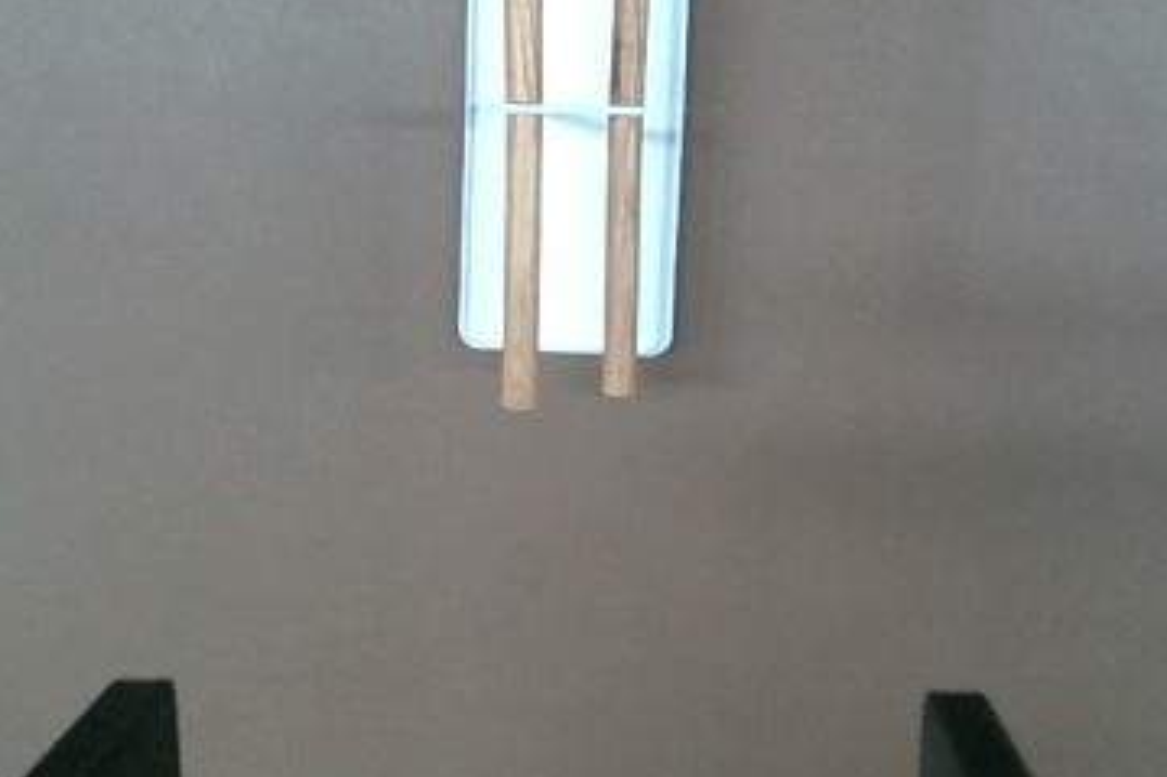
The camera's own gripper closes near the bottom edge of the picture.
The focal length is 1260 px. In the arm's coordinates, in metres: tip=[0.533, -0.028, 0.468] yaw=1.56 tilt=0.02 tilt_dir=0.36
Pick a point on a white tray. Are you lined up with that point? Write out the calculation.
White tray: at (580, 102)
Going straight down, the gripper lands at: (603, 341)
Error right in the picture ≈ -0.008 m
Error up in the picture ≈ 0.103 m
Picture right, in the arm's axes = (cos(yaw), sin(yaw)) = (cos(1.56), sin(1.56)) = (0.011, 1.000)
Picture up, in the arm's axes = (-sin(yaw), cos(yaw)) = (-1.000, 0.011)
Move = error right × picture right + error up × picture up = -0.008 × (0.011, 1.000) + 0.103 × (-1.000, 0.011) = (-0.103, -0.007) m
Target = tip + move = (0.533, -0.028) + (-0.103, -0.007) = (0.430, -0.035) m
Distance to move = √((-0.103)² + (-0.007)²) = 0.103 m
Lined up (within 0.02 m)? 0.103 ≥ 0.02, so no
